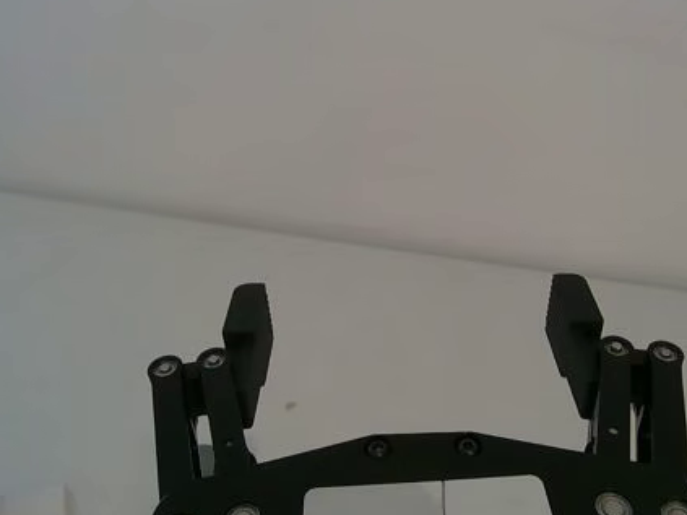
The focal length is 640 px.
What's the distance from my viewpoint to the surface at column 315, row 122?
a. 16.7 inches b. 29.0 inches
a
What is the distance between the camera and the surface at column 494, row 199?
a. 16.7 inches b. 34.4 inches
a
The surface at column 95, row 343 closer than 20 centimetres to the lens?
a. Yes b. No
b
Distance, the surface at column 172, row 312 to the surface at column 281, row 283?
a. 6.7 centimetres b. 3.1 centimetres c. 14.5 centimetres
a
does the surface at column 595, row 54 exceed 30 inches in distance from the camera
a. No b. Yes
a
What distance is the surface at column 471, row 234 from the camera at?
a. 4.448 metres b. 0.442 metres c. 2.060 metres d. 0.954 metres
b
